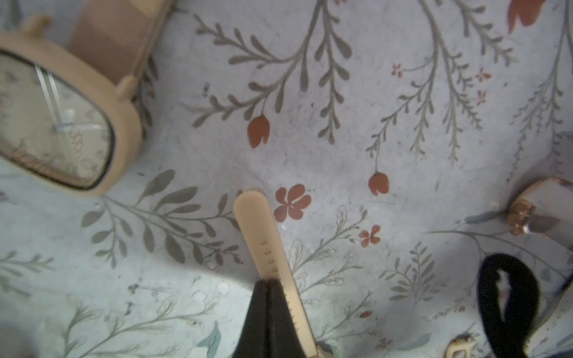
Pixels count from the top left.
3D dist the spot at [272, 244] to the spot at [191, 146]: 48 millimeters
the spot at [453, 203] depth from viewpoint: 97 millimeters
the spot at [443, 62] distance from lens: 71 millimeters
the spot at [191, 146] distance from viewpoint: 68 millimeters
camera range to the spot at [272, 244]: 85 millimeters
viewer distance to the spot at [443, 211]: 98 millimeters
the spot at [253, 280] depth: 95 millimeters
